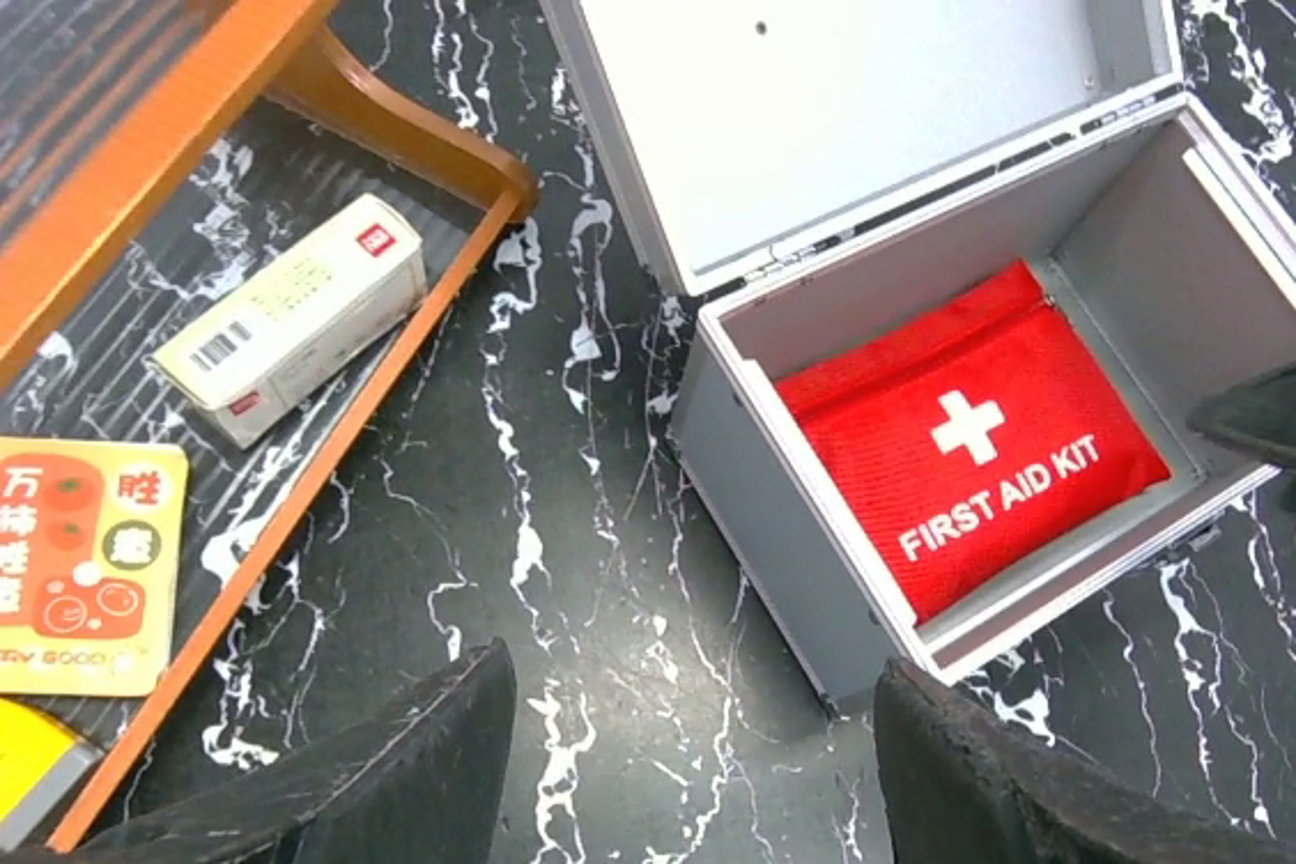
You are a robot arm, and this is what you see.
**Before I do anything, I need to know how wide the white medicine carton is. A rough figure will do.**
5 centimeters

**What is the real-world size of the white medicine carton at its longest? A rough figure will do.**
11 centimeters

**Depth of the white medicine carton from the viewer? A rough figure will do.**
36 centimeters

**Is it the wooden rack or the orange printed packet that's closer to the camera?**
the orange printed packet

